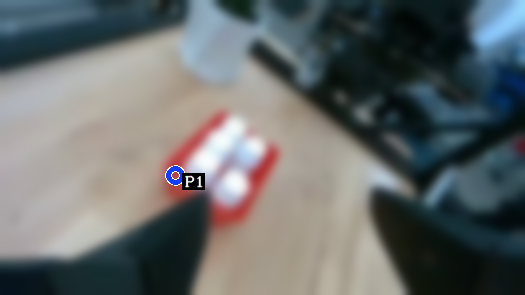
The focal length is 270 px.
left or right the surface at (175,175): left
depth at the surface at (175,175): 305 millimeters
